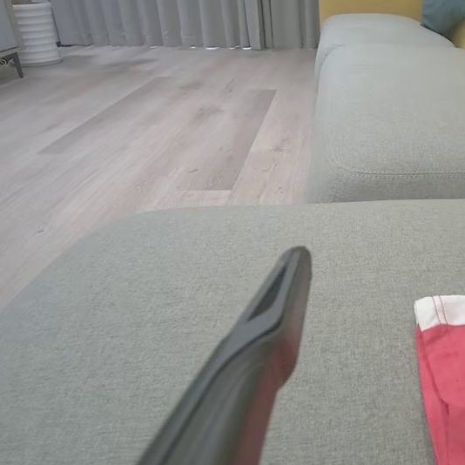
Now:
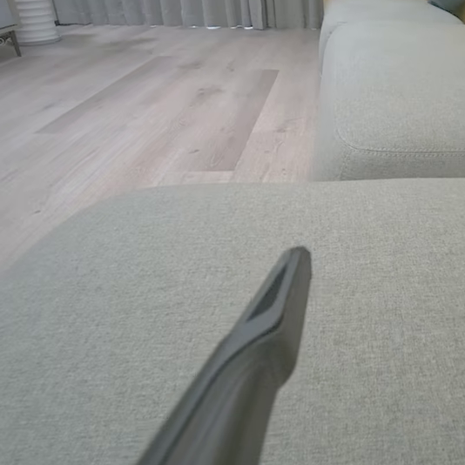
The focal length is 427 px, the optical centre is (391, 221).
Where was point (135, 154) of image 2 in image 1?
[136, 174]
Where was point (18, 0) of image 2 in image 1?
[21, 23]
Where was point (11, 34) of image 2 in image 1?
[14, 55]
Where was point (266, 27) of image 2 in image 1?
[263, 47]
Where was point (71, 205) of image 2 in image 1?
[74, 225]
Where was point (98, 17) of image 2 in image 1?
[99, 38]
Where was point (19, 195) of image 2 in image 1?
[23, 215]
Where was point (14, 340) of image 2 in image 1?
[37, 350]
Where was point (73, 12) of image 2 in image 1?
[74, 33]
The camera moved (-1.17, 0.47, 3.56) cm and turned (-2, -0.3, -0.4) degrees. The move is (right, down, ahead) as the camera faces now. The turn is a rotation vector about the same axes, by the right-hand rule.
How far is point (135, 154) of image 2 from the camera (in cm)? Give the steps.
Match in image 1: (136, 174)
Lens distortion: small
Without the rotation = (136, 174) rotated by (2, 0.3, 0.4) degrees = (138, 157)
Parallax in x = 138 - 135 = 3 px, too small to triangulate
Depth by eye: about 129.8 cm
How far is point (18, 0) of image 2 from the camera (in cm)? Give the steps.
Match in image 1: (21, 23)
Lens distortion: too large to triangulate
Depth by eye: about 238.1 cm
